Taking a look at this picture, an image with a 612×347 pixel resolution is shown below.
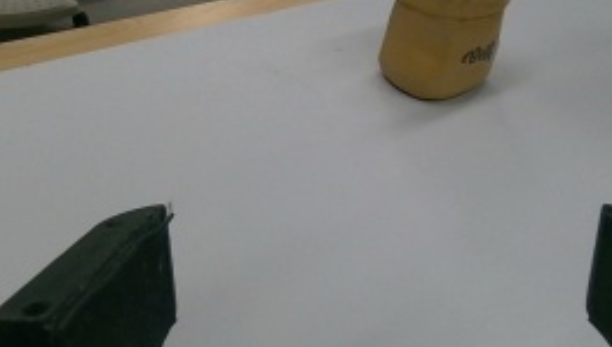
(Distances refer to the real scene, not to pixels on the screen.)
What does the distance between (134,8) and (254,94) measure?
1.824 metres

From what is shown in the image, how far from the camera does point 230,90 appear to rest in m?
0.364

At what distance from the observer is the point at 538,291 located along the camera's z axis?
23.0cm

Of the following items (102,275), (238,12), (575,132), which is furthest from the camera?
(238,12)

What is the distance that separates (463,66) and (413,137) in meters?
0.063

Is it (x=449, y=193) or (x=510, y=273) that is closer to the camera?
(x=510, y=273)

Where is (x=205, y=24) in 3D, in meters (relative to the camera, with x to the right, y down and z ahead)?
(-0.093, -0.139, 0.488)

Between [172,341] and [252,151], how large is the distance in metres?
0.133

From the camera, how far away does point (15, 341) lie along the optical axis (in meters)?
0.061

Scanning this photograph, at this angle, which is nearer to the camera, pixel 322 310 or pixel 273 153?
pixel 322 310

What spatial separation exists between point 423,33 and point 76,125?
0.749ft

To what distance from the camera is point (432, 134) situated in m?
0.327

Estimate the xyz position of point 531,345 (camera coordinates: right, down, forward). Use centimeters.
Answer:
(9.6, 7.3, 20.8)

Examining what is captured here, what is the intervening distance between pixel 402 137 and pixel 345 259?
11.1 cm

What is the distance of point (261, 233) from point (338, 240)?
0.039 meters

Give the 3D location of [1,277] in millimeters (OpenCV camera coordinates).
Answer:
(-137, 47, 232)

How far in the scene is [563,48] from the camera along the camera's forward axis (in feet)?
1.411

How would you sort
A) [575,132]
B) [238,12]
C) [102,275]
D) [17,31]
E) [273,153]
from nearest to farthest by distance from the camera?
[102,275]
[273,153]
[575,132]
[238,12]
[17,31]

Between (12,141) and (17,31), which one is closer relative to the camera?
(12,141)

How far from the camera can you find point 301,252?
248 mm

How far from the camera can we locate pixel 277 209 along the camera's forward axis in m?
0.271

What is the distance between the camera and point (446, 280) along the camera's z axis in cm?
23.6

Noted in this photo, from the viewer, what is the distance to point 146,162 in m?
0.299
